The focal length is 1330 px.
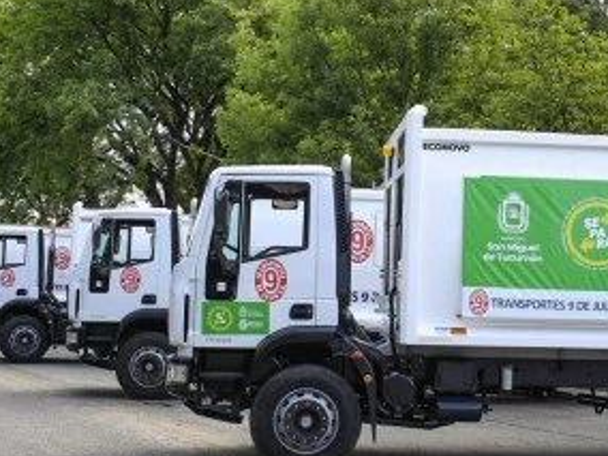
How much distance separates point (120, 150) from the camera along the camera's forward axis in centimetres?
3843

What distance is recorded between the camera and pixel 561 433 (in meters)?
14.5

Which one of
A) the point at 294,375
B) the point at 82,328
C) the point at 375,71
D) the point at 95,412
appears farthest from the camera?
the point at 375,71

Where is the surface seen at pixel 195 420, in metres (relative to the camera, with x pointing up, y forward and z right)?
(-2.21, 15.48, -1.23)

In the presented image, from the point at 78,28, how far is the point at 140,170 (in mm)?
4731

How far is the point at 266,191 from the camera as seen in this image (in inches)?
461

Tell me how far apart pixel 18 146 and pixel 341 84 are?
52.9 ft

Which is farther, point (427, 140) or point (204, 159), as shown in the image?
point (204, 159)

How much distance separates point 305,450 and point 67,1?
92.9 feet

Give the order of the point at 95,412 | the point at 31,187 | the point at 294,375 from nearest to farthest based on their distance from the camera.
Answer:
the point at 294,375 < the point at 95,412 < the point at 31,187

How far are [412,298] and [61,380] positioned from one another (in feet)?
40.0

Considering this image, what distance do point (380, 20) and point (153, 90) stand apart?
14.2m

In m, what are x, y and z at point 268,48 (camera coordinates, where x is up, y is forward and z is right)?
(3.89, 28.93, -0.76)

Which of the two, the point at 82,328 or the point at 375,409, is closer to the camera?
the point at 375,409

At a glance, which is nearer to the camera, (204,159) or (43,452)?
(43,452)

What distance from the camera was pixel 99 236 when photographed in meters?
20.6

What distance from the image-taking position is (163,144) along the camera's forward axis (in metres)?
39.6

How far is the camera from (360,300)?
15.9 m

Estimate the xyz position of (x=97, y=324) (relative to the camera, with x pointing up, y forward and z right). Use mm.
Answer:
(-1447, 20393, -3094)

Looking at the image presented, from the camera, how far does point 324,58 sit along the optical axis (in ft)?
86.8

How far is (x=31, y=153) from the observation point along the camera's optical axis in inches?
1510

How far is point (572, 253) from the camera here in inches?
440

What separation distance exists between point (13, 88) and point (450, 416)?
29.5 metres
